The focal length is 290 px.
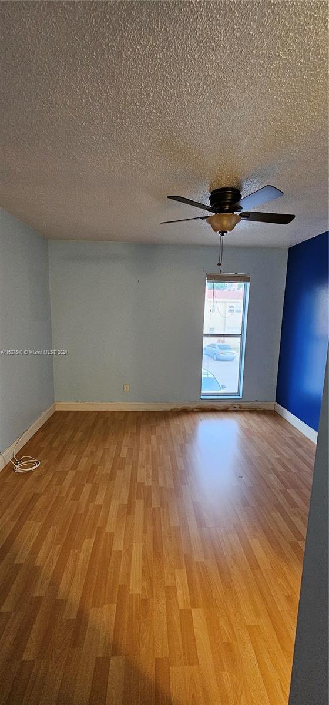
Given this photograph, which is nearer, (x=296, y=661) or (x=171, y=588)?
(x=296, y=661)

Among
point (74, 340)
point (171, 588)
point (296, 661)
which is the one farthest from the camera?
point (74, 340)

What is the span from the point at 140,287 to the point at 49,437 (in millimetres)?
2270

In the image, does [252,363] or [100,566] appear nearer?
[100,566]

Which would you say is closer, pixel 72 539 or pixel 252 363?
pixel 72 539

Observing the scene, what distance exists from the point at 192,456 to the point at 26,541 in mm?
1632

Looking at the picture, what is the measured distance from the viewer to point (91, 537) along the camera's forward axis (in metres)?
1.88

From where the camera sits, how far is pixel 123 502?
7.36ft

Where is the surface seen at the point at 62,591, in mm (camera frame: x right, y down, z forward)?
(-540, 1269, 1517)

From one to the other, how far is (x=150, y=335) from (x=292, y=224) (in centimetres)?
222

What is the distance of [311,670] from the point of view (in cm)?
67

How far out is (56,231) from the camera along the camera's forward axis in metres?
3.45

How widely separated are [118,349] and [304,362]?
251 centimetres

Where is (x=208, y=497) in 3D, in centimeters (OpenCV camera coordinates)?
(35, 118, 231)

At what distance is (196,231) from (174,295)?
105 cm

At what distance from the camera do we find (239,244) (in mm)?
3861

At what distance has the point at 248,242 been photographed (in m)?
3.77

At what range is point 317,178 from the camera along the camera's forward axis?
1.94 m

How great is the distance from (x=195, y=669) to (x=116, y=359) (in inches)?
131

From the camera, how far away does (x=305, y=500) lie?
231 cm

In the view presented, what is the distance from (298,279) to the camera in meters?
3.80

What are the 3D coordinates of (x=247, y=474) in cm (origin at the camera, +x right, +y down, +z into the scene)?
(77, 114, 267)

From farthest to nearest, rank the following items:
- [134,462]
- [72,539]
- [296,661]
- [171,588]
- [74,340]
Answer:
[74,340], [134,462], [72,539], [171,588], [296,661]
